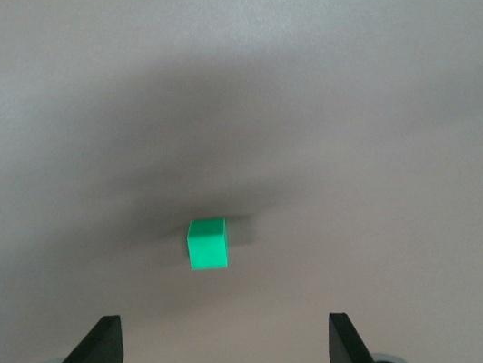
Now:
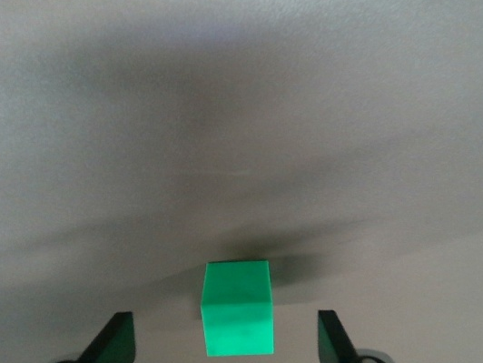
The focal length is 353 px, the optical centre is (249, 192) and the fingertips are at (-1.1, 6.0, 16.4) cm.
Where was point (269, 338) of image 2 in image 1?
[225, 254]
